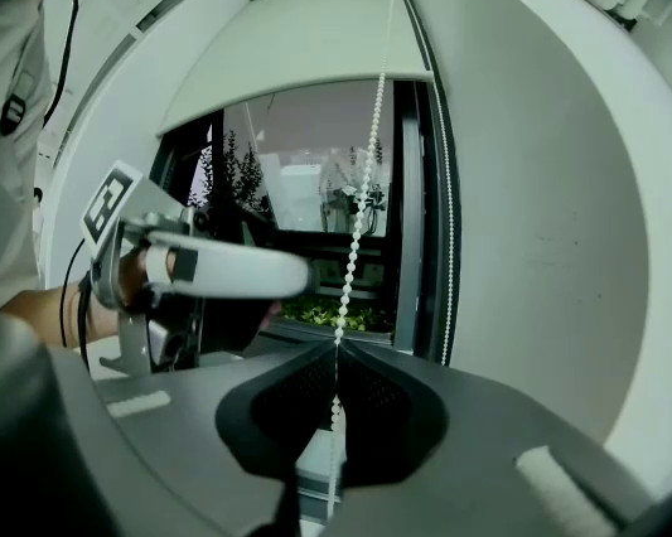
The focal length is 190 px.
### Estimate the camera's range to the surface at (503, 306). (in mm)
137 millimetres.

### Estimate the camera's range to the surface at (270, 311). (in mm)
136 millimetres.

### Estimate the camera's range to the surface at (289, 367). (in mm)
76 millimetres.

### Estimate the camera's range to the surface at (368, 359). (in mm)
85 millimetres.

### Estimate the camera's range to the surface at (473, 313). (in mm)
193 millimetres.

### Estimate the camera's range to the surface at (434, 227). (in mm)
261 millimetres.

